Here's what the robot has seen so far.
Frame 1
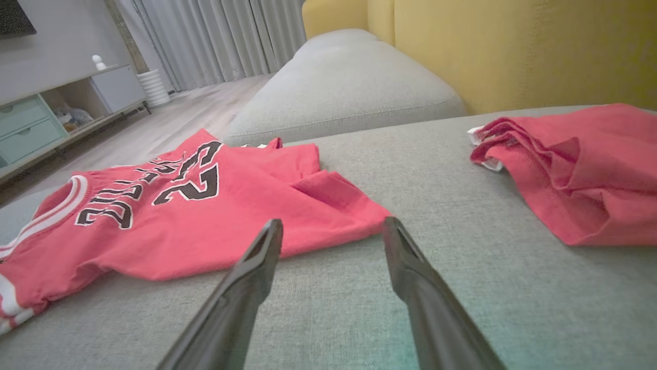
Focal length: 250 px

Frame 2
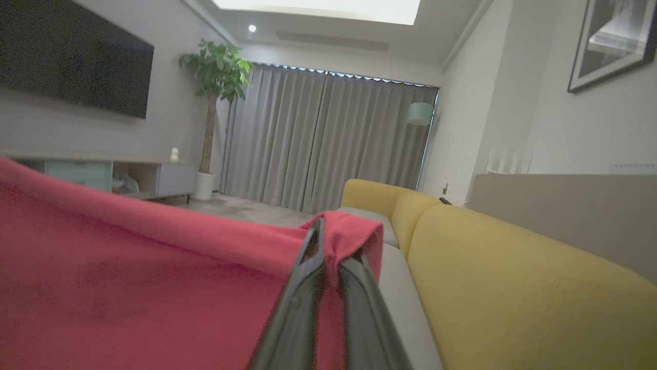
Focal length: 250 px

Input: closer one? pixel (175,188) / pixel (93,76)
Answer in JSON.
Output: {"answer": "pixel (93,76)"}
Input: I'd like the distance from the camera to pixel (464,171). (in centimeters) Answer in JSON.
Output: {"answer_cm": 178.2}
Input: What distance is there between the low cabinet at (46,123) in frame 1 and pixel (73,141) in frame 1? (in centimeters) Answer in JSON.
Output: {"answer_cm": 69.0}
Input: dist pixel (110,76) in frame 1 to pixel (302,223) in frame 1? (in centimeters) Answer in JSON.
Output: {"answer_cm": 296.1}
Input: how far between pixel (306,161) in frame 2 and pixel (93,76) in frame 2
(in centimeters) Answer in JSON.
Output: {"answer_cm": 243.7}
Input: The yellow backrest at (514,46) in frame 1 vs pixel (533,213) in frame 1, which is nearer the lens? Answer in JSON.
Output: {"answer": "pixel (533,213) in frame 1"}
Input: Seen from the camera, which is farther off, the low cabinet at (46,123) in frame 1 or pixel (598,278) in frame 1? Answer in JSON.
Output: {"answer": "low cabinet at (46,123) in frame 1"}
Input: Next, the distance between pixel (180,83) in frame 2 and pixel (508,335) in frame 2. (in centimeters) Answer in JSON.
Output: {"answer_cm": 354.2}
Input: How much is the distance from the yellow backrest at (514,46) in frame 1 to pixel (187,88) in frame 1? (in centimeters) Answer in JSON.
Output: {"answer_cm": 402.9}
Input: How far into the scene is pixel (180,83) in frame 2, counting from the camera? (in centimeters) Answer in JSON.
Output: {"answer_cm": 284.8}
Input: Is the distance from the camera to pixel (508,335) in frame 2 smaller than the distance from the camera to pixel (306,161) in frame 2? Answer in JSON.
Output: {"answer": true}
